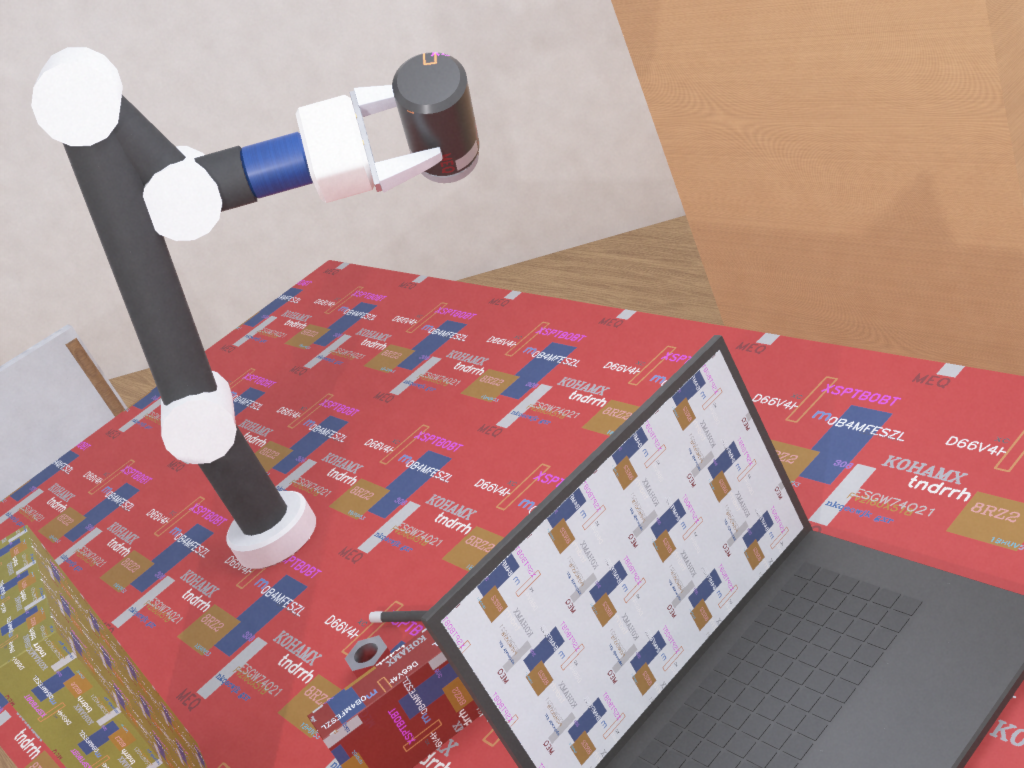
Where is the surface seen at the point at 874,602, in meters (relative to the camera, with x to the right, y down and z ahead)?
(0.287, 0.173, 0.945)

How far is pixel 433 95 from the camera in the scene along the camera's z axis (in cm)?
115.1

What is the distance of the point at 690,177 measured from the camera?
2.42 meters

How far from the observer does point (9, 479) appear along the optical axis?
2.60 metres

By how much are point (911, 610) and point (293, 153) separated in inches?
28.18

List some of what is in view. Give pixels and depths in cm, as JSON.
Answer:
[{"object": "nut", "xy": [367, 655], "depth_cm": 113.9}, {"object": "box", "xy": [396, 709], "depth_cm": 98.1}]

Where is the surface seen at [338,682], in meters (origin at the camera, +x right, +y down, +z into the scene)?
(-0.165, 0.284, 1.135)

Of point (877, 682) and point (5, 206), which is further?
point (5, 206)

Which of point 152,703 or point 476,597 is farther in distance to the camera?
point 152,703

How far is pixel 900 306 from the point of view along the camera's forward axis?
223.6cm

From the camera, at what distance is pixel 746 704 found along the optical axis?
91.1 cm

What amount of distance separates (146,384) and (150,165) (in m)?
3.42

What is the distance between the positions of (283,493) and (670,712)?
0.61m

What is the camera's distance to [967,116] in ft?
6.17

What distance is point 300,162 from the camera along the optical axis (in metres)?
1.19

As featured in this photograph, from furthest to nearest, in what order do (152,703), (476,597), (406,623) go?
(406,623) > (152,703) > (476,597)

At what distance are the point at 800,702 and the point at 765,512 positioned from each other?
6.73 inches

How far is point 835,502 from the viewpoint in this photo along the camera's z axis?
107.5 cm
